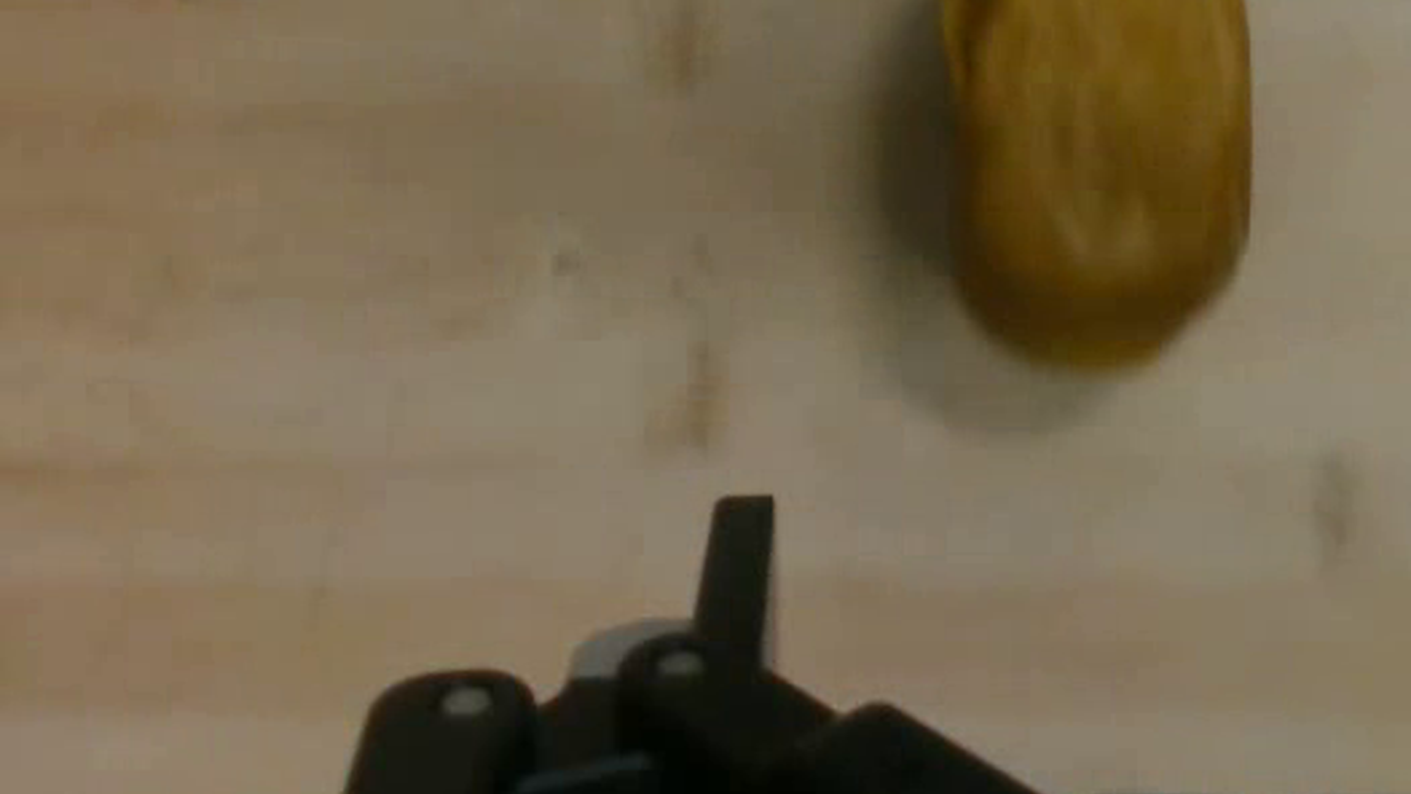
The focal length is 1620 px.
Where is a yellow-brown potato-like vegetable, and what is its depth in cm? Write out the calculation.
Location: (1093, 1)
Edge pixels: (958, 112), (1248, 112)
Apparent span = 1248 - 958 = 290 px
Physical span ≈ 5.0 cm
Distance = focal length * physical span / apparent span = 1620 * 5.0 / 290 = 27.9 cm
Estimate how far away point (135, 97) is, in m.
0.333
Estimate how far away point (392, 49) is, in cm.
33.1
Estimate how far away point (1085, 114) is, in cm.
27.7
